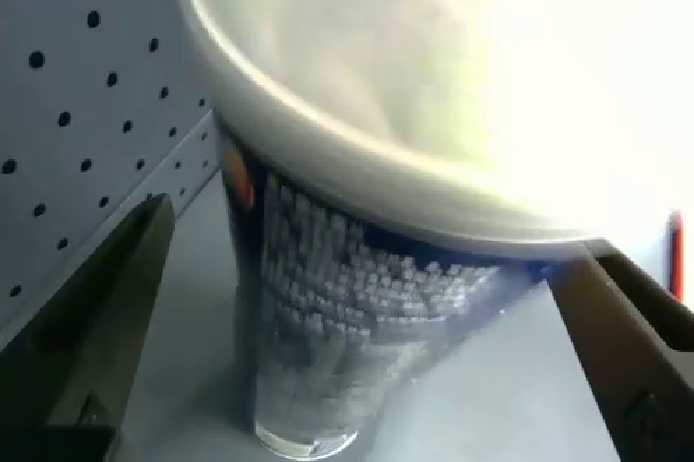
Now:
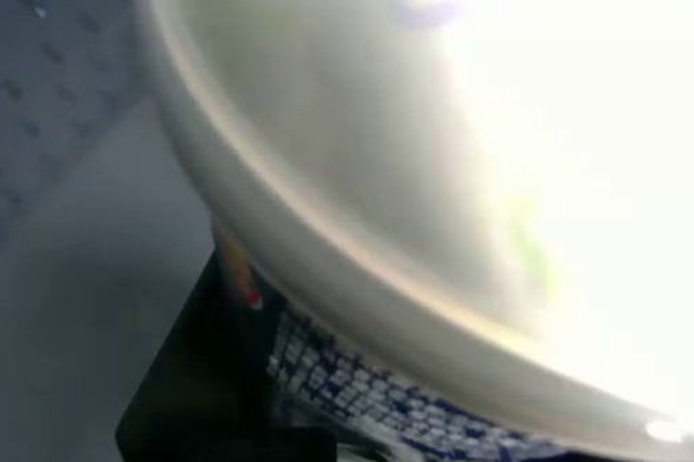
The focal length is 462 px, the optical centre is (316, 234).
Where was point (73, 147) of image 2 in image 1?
[175, 216]
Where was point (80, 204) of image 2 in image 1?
[183, 270]
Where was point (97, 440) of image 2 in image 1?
out of view
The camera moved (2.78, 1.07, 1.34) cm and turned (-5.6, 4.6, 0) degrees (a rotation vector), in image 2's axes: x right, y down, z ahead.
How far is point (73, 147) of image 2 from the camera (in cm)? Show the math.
Same point in image 1: (175, 216)
Lens distortion: small
Corrected for the turn = (175, 216) rotated by (5.6, -4.6, 0) degrees = (132, 169)
Disparity in x = 132 - 73 = 59 px
Pixels from centre = 132 - 316 = -184 px
Depth = (focal length × move right - pixels from centre × move ahead) / disparity = (462 × 2.78 - (-184) × 1.34) / 59 = (1284.36 - (-246.56)) / 59 = 1530.92 / 59 = 25.9 cm
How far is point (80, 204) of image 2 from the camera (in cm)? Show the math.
Same point in image 1: (183, 270)
Lens distortion: small
Corrected for the turn = (183, 270) rotated by (5.6, -4.6, 0) degrees = (142, 225)
Disparity in x = 142 - 80 = 62 px
Pixels from centre = 142 - 316 = -174 px
Depth = (focal length × move right - pixels from centre × move ahead) / disparity = (462 × 2.78 - (-174) × 1.34) / 62 = (1284.36 - (-233.16)) / 62 = 1517.52 / 62 = 24.5 cm
